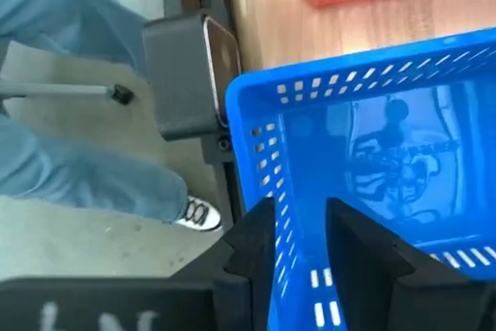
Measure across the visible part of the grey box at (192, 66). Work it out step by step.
Physical size: about 4.2 cm
Edges: (184, 16), (204, 133)
Apparent size = sqrt((204 - 184)^2 + (133 - 16)^2) = 119 px
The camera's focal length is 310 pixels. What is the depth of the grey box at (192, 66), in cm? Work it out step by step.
Depth = focal length * physical size / apparent size = 310 * 4.2 / 119 = 10.9 cm
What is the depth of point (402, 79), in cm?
14.0
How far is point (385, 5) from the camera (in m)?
0.155
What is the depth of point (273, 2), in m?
0.160
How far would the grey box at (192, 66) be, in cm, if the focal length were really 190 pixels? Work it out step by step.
Depth = focal length * physical size / apparent size = 190 * 4.2 / 119 = 6.7 cm
